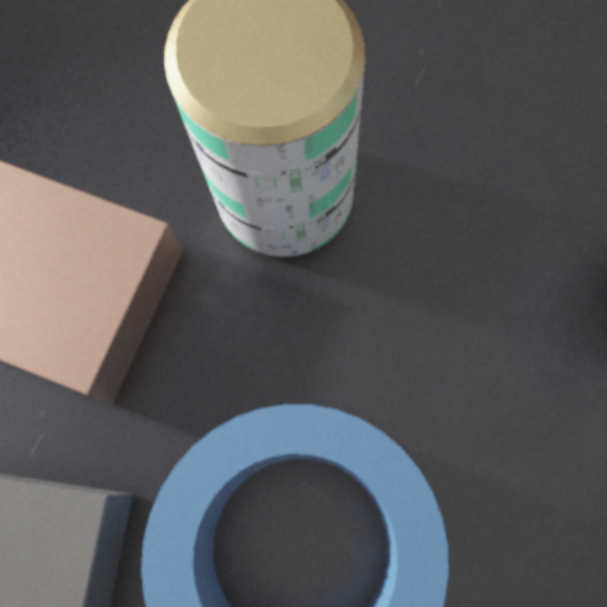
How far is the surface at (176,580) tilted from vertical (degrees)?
90
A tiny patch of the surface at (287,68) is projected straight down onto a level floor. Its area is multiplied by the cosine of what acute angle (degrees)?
0
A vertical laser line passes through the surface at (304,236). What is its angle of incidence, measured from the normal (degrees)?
90
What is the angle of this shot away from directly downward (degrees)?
15
